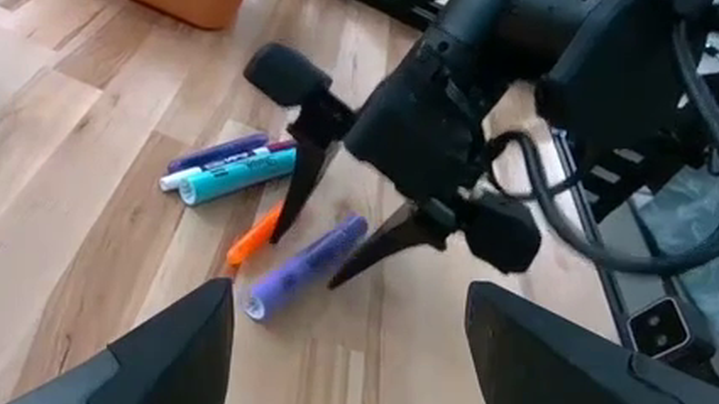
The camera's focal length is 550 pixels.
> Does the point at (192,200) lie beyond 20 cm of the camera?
Yes.
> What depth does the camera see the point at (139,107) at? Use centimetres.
38.9 cm.
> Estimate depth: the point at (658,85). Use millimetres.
239 mm.
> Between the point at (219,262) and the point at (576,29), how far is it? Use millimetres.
226 mm.
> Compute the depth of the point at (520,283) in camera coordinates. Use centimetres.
45.9 cm.
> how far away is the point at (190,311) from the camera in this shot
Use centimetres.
8.5 cm.
